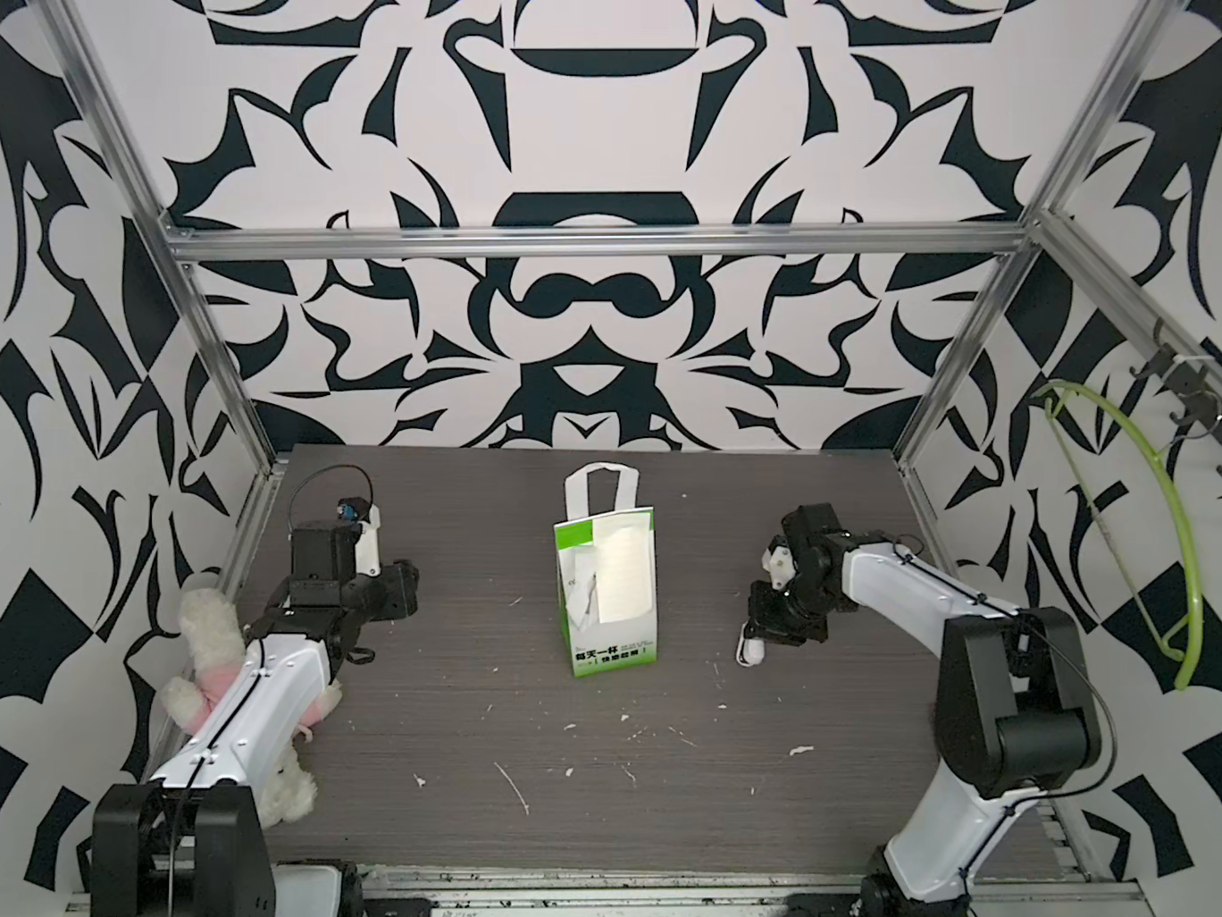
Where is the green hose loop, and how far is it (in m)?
(1050, 387), 0.909 m
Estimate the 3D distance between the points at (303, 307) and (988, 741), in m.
1.02
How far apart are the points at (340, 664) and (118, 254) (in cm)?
64.7
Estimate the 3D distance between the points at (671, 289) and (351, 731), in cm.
78.7
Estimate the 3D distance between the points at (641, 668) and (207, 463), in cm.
75.4
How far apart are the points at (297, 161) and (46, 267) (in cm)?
31.9
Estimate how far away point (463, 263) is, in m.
0.99
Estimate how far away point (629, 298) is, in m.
1.04
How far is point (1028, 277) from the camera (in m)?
0.97
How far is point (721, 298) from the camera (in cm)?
104.1
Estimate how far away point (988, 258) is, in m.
0.99
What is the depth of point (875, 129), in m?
0.85
